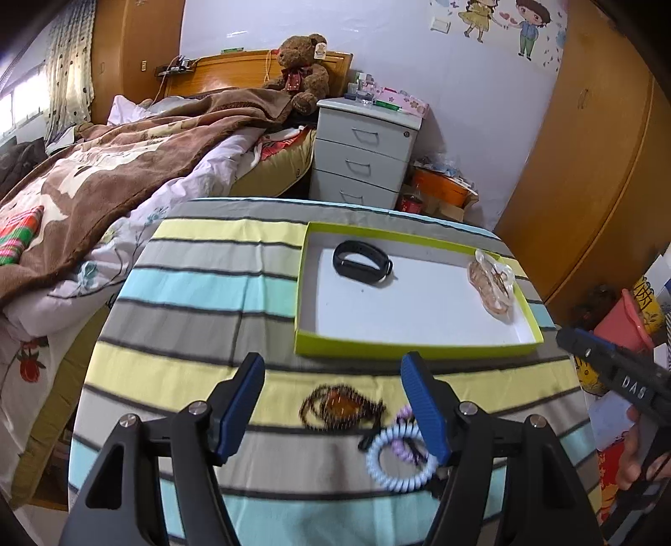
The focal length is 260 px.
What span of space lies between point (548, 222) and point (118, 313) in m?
1.173

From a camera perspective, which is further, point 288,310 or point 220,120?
point 220,120

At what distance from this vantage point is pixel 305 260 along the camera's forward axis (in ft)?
0.916

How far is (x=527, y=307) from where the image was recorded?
0.251m

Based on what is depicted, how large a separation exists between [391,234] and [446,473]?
256mm

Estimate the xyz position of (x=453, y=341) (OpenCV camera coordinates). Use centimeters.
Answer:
(12.5, 5.3, 24.0)

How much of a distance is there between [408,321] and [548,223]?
35.48 inches

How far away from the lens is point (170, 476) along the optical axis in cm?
12.1

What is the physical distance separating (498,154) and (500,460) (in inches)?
56.25

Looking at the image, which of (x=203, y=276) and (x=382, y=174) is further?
(x=382, y=174)

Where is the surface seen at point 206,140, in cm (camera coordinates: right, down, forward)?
(-37.4, -44.4, 61.1)

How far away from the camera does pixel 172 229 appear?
0.293 m

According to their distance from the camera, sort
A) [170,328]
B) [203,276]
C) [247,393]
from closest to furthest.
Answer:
[247,393], [170,328], [203,276]

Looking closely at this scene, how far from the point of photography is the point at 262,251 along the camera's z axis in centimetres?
28.6

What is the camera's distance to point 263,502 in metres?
0.126

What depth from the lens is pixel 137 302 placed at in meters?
0.211

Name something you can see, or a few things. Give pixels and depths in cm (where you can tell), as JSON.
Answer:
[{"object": "pale blue coil hair tie", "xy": [399, 462]}, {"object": "brown hair clip", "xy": [342, 405], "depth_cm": 18.0}, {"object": "table", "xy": [201, 294], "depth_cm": 23.3}, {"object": "green-edged tray", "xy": [403, 347]}, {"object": "bed", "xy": [105, 177]}, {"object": "black wristband", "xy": [363, 263]}]

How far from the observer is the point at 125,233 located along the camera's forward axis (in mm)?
360
